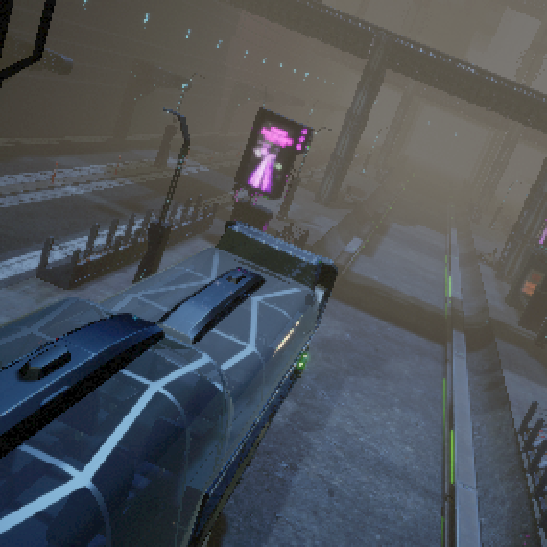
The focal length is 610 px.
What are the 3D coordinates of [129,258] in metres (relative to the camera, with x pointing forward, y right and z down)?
(21.49, -4.65, -0.56)

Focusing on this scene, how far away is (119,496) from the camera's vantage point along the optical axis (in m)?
6.15

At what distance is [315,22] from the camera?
39174mm

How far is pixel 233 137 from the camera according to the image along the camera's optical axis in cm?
5680

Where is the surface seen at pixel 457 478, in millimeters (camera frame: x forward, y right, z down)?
(16289, 5071, 5559)

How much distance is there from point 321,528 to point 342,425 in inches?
185

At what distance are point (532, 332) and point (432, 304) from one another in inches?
219

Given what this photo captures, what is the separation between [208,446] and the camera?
30.5 feet

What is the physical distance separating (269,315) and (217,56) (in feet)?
135

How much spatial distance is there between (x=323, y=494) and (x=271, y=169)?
45.0 feet

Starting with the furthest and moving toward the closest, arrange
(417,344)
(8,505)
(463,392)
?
(417,344) > (463,392) > (8,505)

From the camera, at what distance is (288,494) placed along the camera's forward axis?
1482 cm

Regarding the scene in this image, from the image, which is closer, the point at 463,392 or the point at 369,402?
the point at 369,402

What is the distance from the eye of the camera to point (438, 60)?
3732 cm

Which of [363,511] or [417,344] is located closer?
[363,511]

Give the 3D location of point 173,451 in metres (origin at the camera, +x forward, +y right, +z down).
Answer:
(7.96, -1.18, 2.21)

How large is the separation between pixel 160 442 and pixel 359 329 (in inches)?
747

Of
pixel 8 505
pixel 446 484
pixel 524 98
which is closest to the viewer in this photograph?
pixel 8 505

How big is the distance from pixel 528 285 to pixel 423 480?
20.6 m

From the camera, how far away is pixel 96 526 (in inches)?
239

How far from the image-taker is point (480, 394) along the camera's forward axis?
2327 centimetres

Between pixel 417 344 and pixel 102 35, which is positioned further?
pixel 102 35

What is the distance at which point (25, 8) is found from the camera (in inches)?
1113
